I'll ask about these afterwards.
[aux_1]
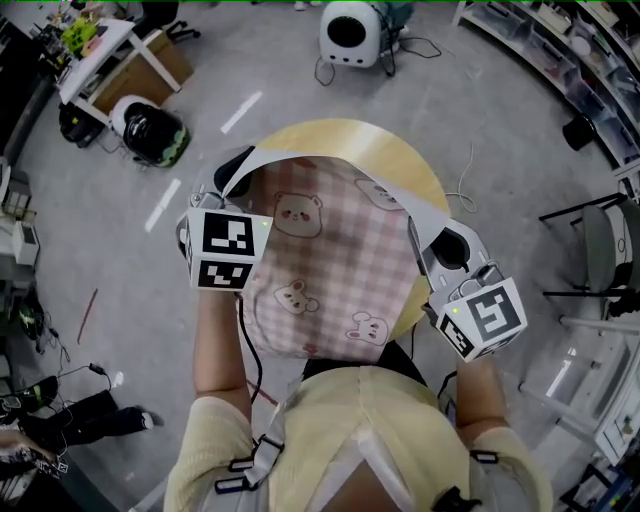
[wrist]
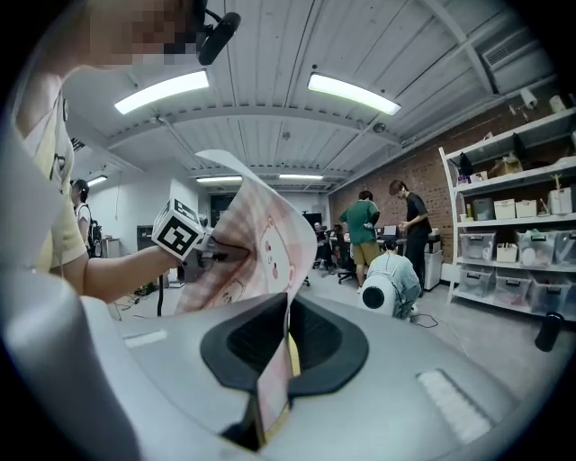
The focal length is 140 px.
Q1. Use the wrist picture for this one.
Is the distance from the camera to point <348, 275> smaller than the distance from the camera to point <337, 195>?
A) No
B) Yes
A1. B) Yes

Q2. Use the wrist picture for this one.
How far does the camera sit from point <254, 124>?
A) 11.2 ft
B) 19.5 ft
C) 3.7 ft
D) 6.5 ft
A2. D) 6.5 ft

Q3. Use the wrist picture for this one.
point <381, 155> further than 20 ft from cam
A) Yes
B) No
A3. B) No

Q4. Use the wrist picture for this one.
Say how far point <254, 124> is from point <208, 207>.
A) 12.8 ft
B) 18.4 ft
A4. A) 12.8 ft

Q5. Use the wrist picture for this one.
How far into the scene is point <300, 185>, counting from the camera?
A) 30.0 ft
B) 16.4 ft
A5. B) 16.4 ft

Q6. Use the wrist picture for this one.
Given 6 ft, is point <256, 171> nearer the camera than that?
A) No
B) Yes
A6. A) No

